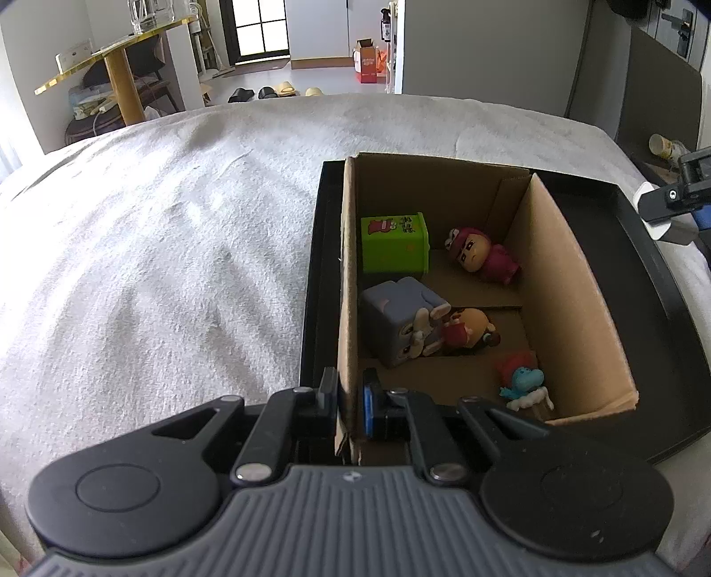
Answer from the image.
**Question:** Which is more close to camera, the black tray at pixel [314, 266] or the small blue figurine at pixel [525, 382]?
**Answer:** The small blue figurine.

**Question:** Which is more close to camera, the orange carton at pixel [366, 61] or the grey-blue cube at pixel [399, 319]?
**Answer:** The grey-blue cube.

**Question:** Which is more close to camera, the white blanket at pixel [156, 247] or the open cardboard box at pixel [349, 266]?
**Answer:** The open cardboard box.

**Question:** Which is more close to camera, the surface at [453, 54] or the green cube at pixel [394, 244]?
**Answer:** The green cube at pixel [394, 244].

